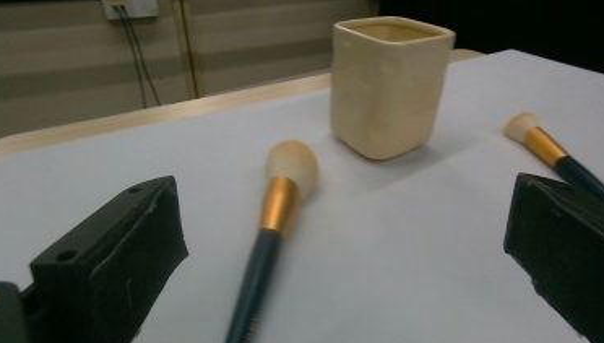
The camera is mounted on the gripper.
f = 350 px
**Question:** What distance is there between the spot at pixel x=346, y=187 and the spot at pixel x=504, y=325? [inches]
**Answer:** 5.7 in

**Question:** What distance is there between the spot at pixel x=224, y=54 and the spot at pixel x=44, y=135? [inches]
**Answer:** 46.1 in

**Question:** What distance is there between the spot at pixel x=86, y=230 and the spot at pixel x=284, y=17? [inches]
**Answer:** 64.3 in

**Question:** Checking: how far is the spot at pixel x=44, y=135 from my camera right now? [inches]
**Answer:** 16.1 in

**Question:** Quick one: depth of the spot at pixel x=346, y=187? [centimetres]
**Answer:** 29.2 cm

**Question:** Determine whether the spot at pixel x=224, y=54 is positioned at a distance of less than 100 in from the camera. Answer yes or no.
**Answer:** yes

